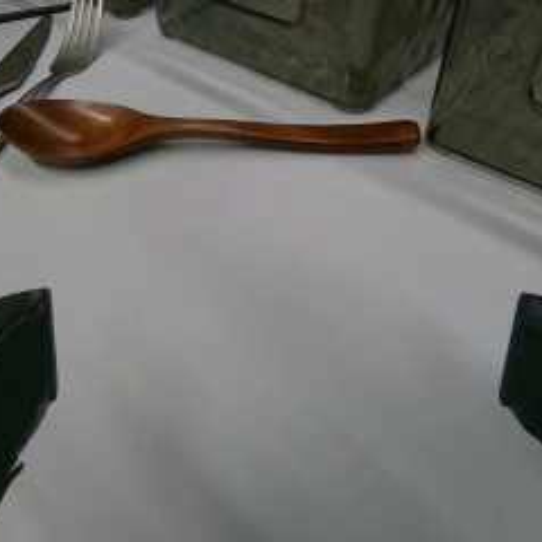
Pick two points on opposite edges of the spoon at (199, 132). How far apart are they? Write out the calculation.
Physical size ≈ 17.7 cm
Opposite edges: (1, 132), (418, 132)
Apparent size = 418 − 1 = 417 px
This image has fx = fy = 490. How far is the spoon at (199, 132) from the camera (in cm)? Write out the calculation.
Distance from the camera = focal length × physical size ÷ apparent size = 490 × 17.7 ÷ 417 = 20.8 cm
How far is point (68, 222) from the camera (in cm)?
19.5
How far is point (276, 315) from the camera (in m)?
0.157
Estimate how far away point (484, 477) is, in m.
0.120
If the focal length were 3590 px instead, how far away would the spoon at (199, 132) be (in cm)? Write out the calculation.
Distance from the camera = focal length × physical size ÷ apparent size = 3590 × 17.7 ÷ 417 = 152.4 cm
